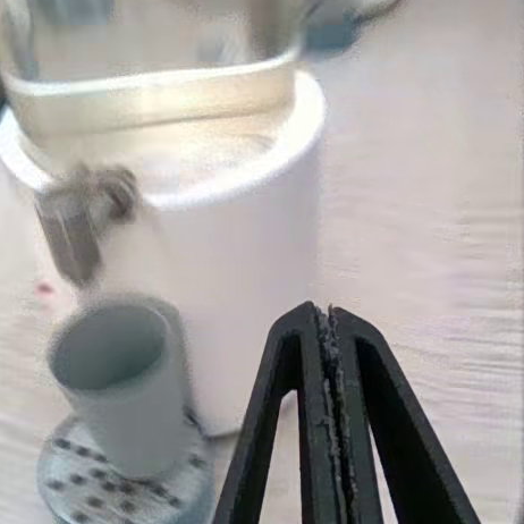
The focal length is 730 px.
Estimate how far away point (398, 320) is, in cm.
64.3
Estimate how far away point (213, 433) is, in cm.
56.4
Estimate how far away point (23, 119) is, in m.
0.411
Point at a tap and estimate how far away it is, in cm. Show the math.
Location: (79, 219)
Edges: (52, 256), (106, 168)
Size in pixels = sqrt((106 - 52)^2 + (256 - 168)^2) = 103 px
Actual size: about 5.7 cm
Distance from the camera = focal length * actual size / size in pixels = 730 * 5.7 / 103 = 40.4 cm
